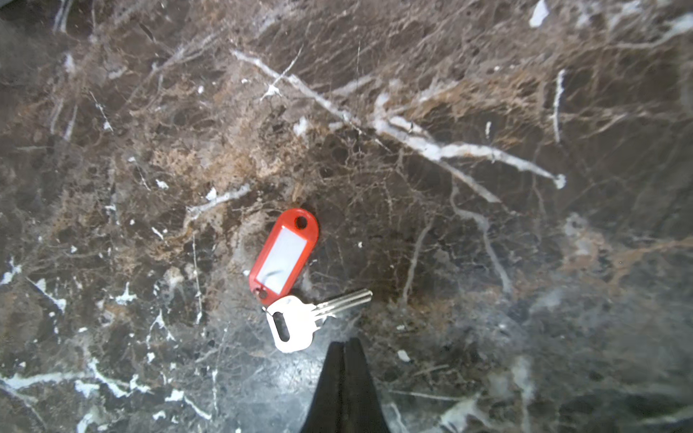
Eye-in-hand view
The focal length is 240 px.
Measure longest side of the white label at 290,244. No need to be exact. approximately 0.03 m
Estimate the distance that separates the white label at 290,244 and the silver key at 301,314. No need to be exact. approximately 0.03 m
